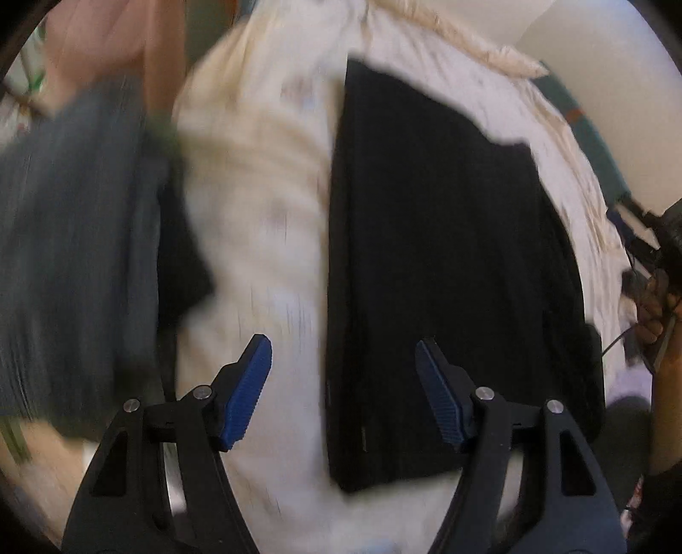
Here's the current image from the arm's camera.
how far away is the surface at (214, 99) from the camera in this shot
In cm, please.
21.3 centimetres.
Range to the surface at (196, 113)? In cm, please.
21.3 centimetres.
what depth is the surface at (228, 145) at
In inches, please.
8.4 inches.
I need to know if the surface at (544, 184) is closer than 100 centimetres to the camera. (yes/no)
Yes.
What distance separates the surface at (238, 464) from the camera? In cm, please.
15.2 centimetres.
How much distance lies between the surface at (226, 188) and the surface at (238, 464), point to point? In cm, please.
23.0 centimetres.
